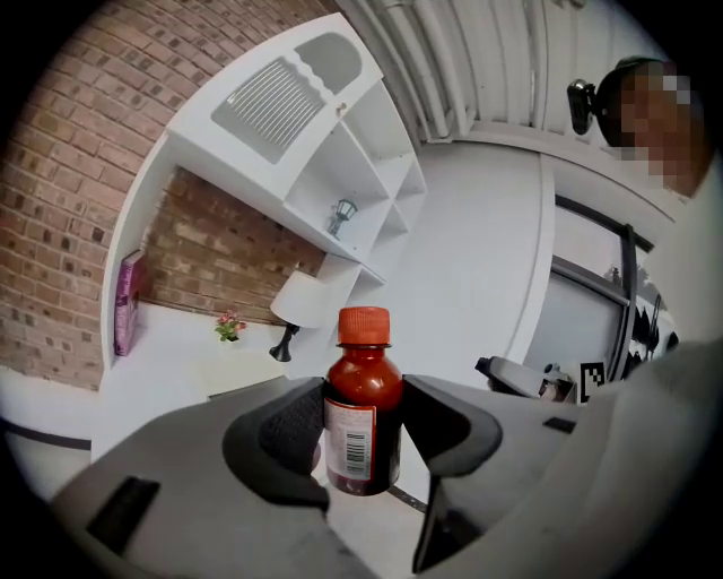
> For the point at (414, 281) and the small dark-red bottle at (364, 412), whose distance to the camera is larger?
point at (414, 281)
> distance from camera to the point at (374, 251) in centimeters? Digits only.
102.9
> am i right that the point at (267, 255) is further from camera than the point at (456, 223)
No.
